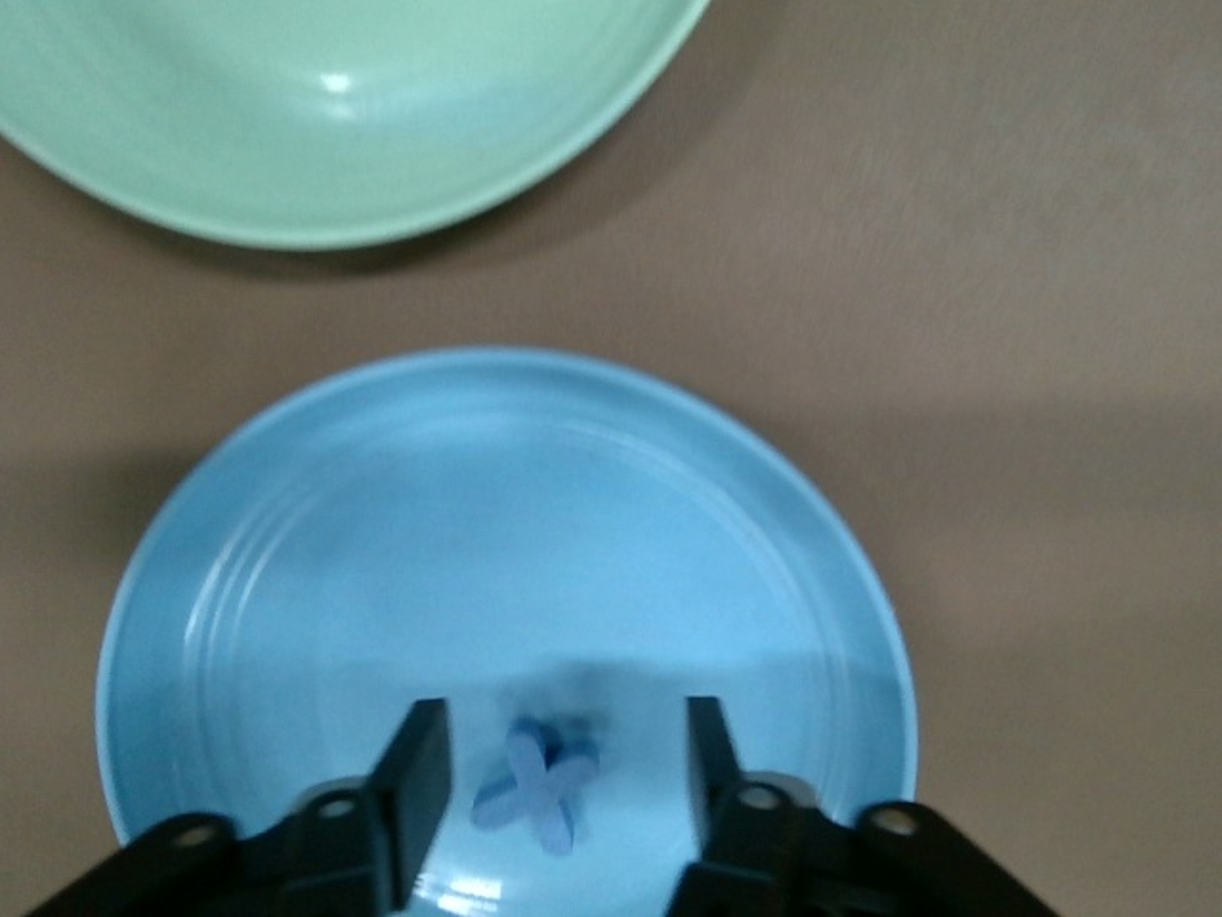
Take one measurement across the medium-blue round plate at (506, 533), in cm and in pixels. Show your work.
Actual size: about 18.6 cm
Edges: (110, 628), (901, 636)
Size in pixels = sqrt((901 - 110)^2 + (636 - 628)^2) = 791 px
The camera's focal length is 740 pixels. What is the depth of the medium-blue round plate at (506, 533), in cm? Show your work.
Depth = focal length * actual size / size in pixels = 740 * 18.6 / 791 = 17.4 cm
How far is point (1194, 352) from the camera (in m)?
0.184
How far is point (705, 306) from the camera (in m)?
0.185
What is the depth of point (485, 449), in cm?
18.2
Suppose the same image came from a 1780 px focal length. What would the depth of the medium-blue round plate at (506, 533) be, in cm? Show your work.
Depth = focal length * actual size / size in pixels = 1780 * 18.6 / 791 = 41.9 cm
